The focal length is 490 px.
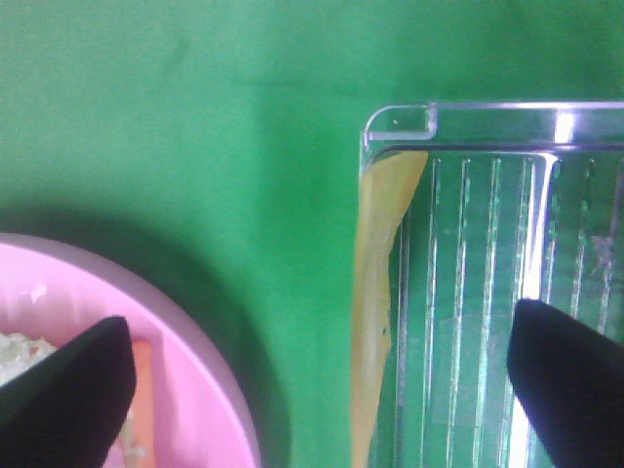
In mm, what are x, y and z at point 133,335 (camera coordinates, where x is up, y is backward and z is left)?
(-53, -216, 79)

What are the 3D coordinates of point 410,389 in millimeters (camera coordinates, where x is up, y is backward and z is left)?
(-75, -212, -43)

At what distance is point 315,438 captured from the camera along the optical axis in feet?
0.73

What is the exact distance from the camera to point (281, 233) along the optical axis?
20.4cm

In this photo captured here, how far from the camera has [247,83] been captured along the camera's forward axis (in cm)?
19.3

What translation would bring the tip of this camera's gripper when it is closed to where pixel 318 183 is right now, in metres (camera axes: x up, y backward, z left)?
(0.044, -0.078, -0.003)

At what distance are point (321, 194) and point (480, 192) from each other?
0.06m

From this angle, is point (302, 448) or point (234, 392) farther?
point (302, 448)

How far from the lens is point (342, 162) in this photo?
196 mm

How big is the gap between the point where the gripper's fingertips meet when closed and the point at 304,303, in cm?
8.9

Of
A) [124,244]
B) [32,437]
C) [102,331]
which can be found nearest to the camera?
[32,437]

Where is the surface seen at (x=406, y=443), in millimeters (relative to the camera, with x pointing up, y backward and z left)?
(-100, -217, -42)

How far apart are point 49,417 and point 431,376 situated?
16.1cm

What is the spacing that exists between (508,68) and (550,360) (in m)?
0.12

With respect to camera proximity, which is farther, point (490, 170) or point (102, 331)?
point (490, 170)

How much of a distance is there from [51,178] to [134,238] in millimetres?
43

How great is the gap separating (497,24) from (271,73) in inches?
3.39

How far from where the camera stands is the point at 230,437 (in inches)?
8.46

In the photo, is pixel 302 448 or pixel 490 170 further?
pixel 302 448

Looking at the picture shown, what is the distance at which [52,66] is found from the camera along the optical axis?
199 mm

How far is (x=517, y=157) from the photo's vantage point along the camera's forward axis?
7.45 inches

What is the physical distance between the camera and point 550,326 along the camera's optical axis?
10.2 cm

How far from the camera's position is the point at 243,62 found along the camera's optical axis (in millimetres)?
192

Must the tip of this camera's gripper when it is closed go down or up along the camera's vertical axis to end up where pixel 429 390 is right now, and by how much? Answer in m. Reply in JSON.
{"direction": "down", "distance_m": 0.044}

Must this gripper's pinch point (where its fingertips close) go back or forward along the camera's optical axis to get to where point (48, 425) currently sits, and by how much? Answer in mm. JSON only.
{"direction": "back", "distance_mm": 35}

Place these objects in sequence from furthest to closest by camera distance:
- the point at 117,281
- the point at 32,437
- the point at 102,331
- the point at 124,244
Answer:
the point at 124,244
the point at 117,281
the point at 102,331
the point at 32,437
